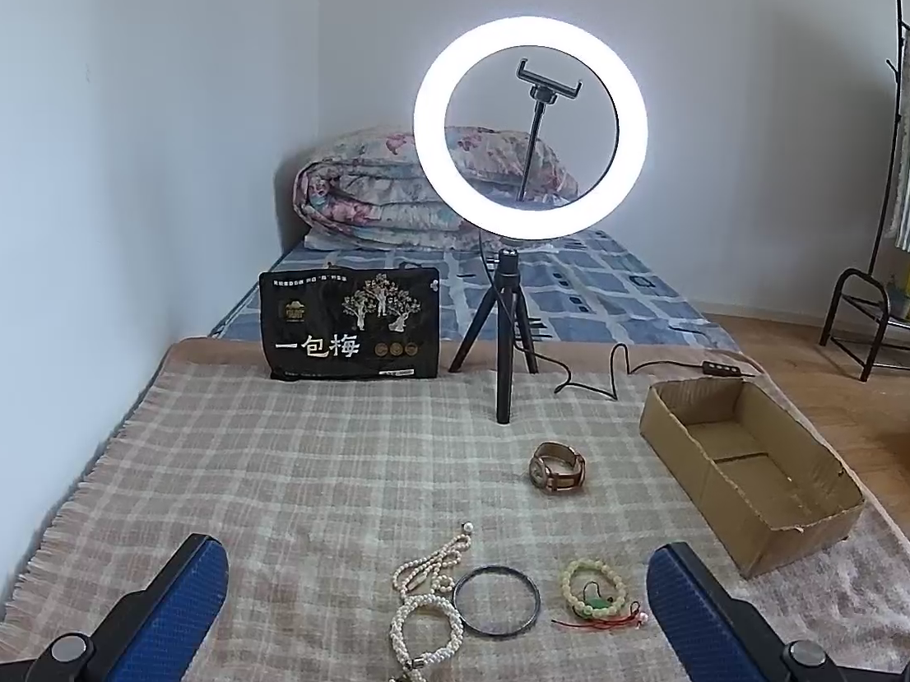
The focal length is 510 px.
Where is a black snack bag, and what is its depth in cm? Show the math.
Location: (327, 322)
Edge pixels: (261, 324), (439, 322)
Size in pixels = sqrt((439 - 261)^2 + (324 - 322)^2) = 178 px
True size: about 23.4 cm
Distance from the camera = focal length * true size / size in pixels = 510 * 23.4 / 178 = 67.0 cm
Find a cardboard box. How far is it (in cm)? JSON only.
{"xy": [769, 489], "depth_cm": 47.8}
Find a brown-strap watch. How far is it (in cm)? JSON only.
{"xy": [550, 456], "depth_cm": 53.7}
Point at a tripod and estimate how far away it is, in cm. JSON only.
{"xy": [504, 293], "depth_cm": 59.7}
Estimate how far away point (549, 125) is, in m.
1.56
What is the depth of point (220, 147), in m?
0.81
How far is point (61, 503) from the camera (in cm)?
43.4
